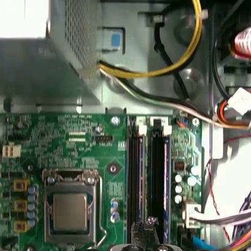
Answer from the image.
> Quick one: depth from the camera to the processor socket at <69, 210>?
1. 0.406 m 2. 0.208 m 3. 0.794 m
2
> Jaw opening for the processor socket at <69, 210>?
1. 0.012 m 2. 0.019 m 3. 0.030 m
3
